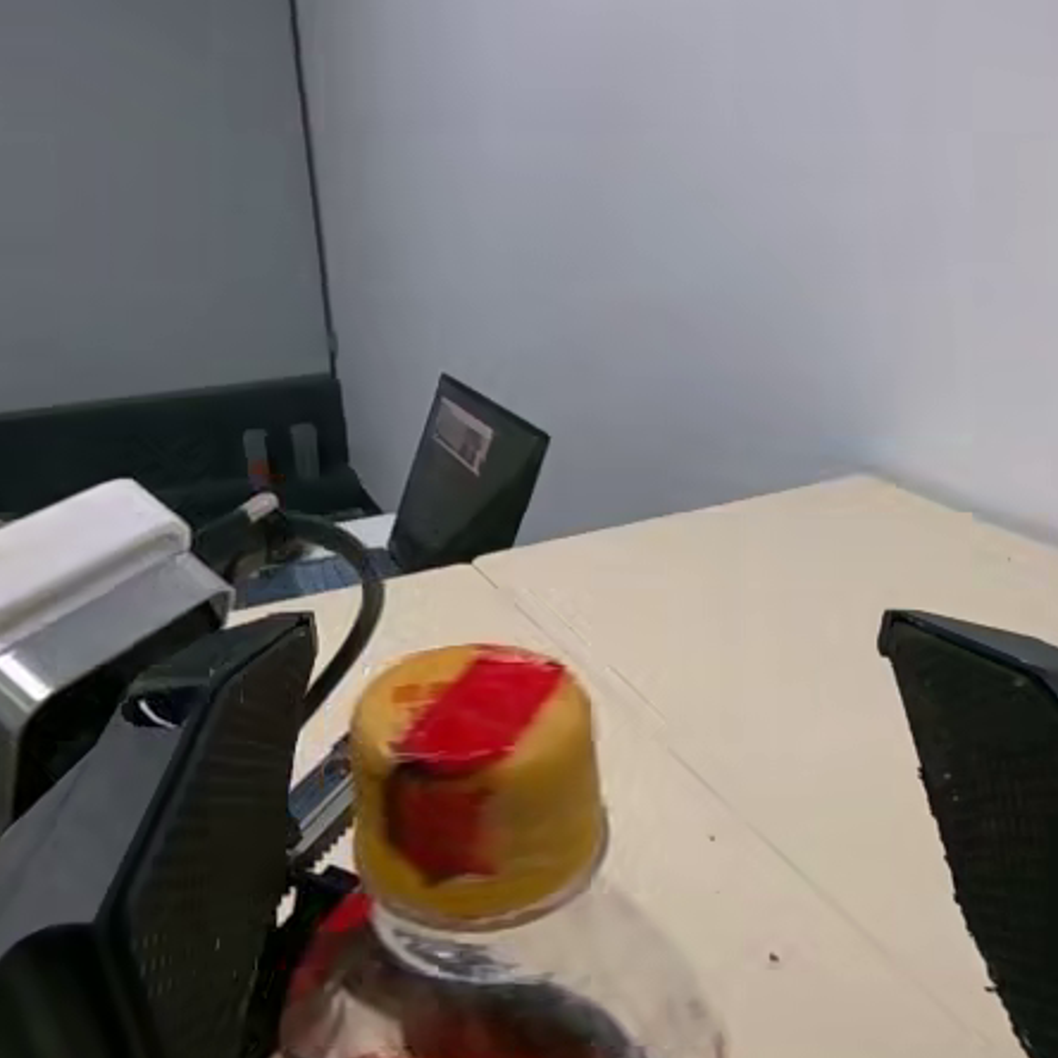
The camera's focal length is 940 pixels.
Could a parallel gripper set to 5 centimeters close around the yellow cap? yes
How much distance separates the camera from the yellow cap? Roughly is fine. roughly 9 centimeters
